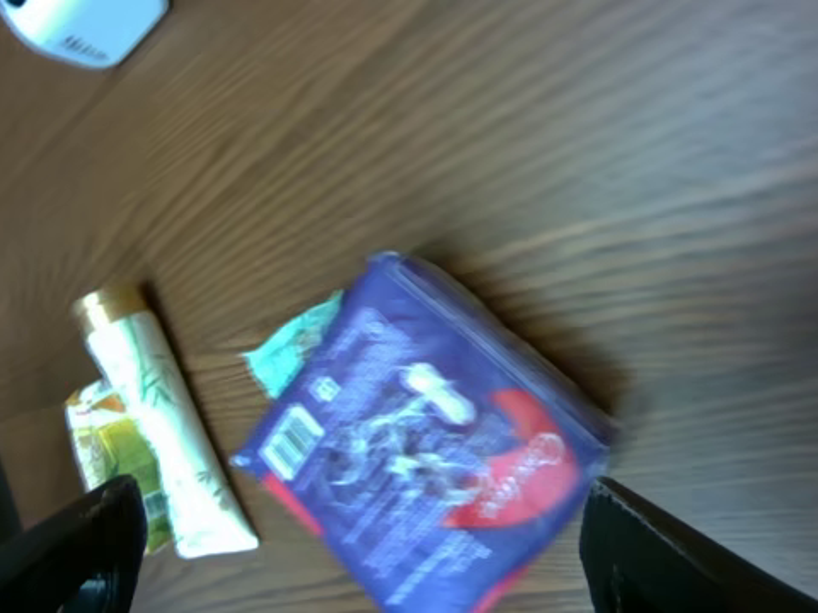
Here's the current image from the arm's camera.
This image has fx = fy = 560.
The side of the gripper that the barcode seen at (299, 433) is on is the left.
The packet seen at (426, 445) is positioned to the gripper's right.
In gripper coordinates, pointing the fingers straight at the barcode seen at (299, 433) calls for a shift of 2.9 cm to the left and 9.3 cm down.
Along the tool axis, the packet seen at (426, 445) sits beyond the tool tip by 11.1 cm.
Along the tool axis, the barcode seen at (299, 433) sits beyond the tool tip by 14.0 cm.
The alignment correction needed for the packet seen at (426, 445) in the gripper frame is 2.7 cm to the right and 7.6 cm down.
